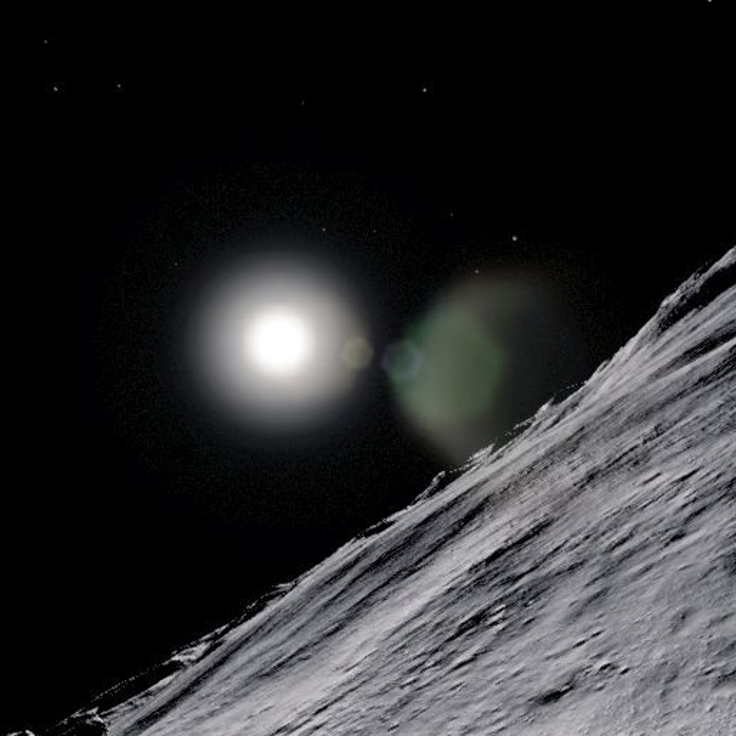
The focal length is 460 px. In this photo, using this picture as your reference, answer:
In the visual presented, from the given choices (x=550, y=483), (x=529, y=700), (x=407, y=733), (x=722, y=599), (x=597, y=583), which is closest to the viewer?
(x=722, y=599)

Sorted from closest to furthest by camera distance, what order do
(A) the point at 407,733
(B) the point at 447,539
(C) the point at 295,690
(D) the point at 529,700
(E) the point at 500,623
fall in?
(D) the point at 529,700, (A) the point at 407,733, (E) the point at 500,623, (C) the point at 295,690, (B) the point at 447,539

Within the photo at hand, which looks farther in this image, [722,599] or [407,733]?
[407,733]

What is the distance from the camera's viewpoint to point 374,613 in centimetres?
3619

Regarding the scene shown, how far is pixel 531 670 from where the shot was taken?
12658 millimetres

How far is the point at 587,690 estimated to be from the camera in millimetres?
10223

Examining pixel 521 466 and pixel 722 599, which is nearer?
pixel 722 599

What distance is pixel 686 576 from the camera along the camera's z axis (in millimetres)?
12286

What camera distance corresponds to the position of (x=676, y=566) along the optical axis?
1315 cm

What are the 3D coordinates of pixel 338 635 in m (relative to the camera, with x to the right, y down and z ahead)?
(-2.22, 21.21, 36.96)

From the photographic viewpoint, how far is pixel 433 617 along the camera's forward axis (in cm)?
2465

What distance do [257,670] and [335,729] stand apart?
31.2 meters

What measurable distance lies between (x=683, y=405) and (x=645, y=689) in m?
29.6

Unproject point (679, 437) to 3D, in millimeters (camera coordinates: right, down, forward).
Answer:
(18116, 4043, 26269)

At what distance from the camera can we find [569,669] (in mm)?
11558

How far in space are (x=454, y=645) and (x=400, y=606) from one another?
15387mm

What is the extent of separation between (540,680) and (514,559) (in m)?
14.1

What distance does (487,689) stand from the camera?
1321cm

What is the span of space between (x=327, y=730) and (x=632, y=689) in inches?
529

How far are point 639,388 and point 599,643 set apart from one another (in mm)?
55702

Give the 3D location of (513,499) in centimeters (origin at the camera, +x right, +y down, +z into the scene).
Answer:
(1358, 1216, 4246)

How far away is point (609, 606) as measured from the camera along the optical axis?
13.5 metres

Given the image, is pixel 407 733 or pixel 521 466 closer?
pixel 407 733
